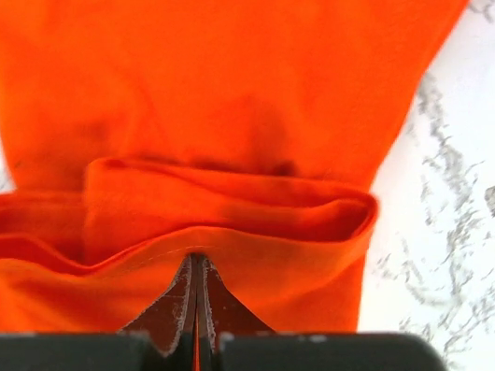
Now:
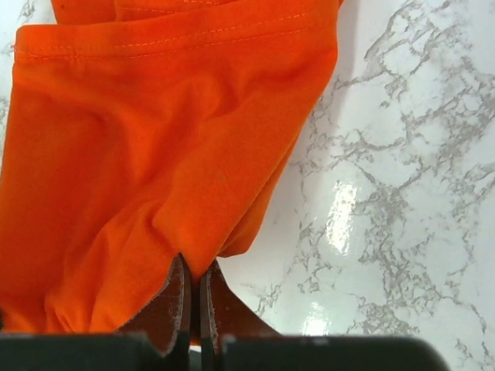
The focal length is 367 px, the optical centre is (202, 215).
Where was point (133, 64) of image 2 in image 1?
out of view
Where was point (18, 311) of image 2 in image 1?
out of view
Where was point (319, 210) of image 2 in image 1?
out of view
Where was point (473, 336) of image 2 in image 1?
out of view
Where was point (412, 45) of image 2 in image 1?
out of view
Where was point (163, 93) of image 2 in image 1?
out of view
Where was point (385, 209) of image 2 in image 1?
out of view
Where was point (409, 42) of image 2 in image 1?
out of view
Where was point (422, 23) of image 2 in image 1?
out of view
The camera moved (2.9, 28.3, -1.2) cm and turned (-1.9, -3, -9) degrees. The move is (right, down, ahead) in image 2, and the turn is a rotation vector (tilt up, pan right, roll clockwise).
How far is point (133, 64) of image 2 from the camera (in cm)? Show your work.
Same point in image 1: out of view, so can't triangulate
Estimated depth ≈ 20.1 cm
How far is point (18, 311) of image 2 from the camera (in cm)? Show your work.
Same point in image 1: out of view, so can't triangulate
Estimated depth ≈ 17.5 cm
